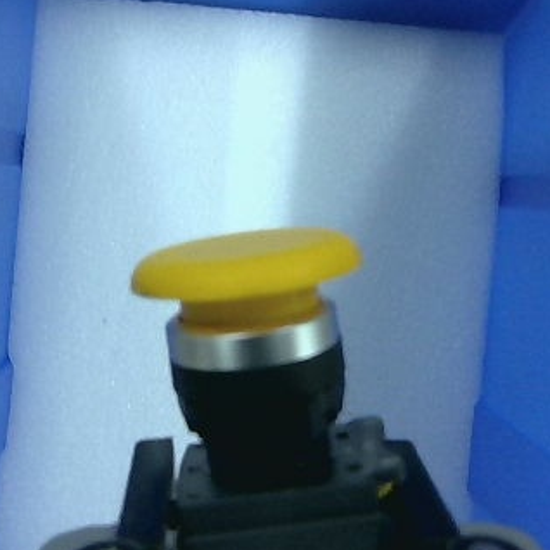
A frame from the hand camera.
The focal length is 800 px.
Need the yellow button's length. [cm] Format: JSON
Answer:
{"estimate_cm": 4.0}
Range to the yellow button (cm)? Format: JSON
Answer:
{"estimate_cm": 13.4}
